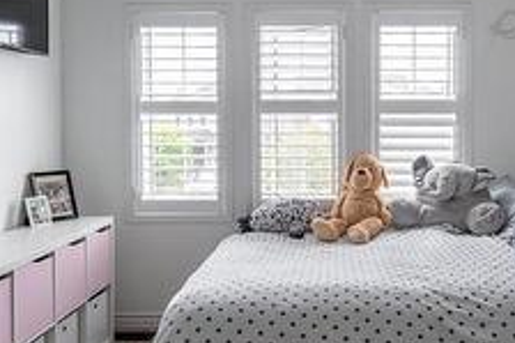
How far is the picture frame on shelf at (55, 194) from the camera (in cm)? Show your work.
Edges: (57, 169), (57, 220)
Actual size ≈ 29.8 cm
Size in the image = 220 - 169 = 51 px
Focal length ≈ 660 px
Depth = focal length · actual size / size in the image = 660 · 29.8 / 51 = 385.6 cm
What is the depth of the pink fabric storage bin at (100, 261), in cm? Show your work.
Edges: (100, 228), (100, 291)
Actual size ≈ 35.3 cm
Size in the image = 291 - 228 = 63 px
Depth = focal length · actual size / size in the image = 660 · 35.3 / 63 = 369.8 cm
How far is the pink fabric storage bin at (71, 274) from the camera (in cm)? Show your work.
Edges: (70, 243), (71, 312)
Actual size ≈ 34.3 cm
Size in the image = √((71 - 70)² + (312 - 243)²) = 69 px
Depth = focal length · actual size / size in the image = 660 · 34.3 / 69 = 328.1 cm
